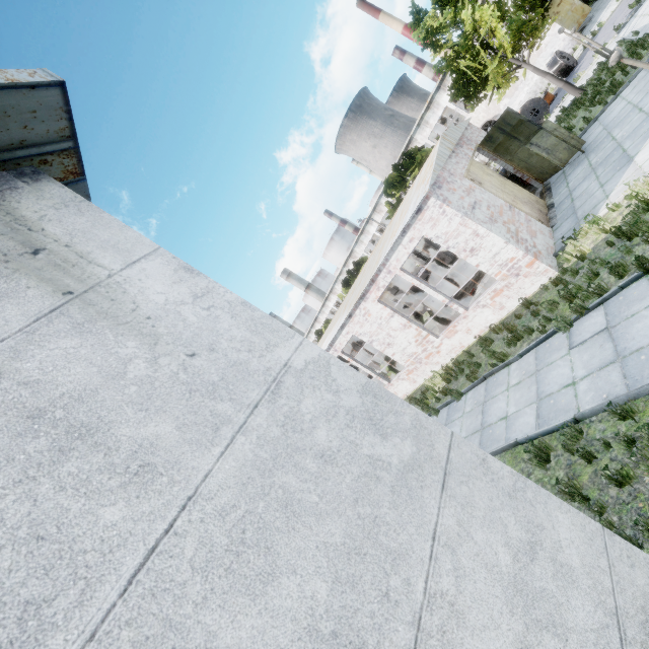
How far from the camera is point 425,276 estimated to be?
28672mm

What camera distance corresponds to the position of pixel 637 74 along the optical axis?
13883 millimetres

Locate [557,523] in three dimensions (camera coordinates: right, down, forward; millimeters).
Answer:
(1691, 1448, 2357)

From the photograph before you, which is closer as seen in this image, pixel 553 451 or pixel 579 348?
pixel 553 451

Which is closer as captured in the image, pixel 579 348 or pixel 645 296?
pixel 645 296

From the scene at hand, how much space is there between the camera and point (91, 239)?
2445mm

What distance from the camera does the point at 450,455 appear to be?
2.39 meters

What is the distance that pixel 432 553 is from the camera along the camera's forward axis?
194cm

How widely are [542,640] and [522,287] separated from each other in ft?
37.6

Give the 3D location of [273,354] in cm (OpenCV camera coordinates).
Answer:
(-38, 22, 239)

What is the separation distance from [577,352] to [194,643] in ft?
29.7

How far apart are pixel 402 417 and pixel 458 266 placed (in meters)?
21.0

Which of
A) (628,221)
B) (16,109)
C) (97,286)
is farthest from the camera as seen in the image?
(628,221)

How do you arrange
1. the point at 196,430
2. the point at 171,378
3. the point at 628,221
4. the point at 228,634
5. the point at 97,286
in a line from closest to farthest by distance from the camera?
the point at 228,634, the point at 196,430, the point at 171,378, the point at 97,286, the point at 628,221

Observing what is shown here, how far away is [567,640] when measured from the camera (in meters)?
1.91

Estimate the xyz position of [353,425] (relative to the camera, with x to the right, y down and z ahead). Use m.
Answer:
(0.20, 0.71, 2.27)

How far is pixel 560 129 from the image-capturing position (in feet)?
47.5

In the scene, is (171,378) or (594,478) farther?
(594,478)

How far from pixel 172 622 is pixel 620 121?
19277 mm

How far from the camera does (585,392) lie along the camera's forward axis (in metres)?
6.81

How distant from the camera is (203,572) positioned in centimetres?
154

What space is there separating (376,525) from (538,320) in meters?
9.65

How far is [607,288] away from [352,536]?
9.31 meters
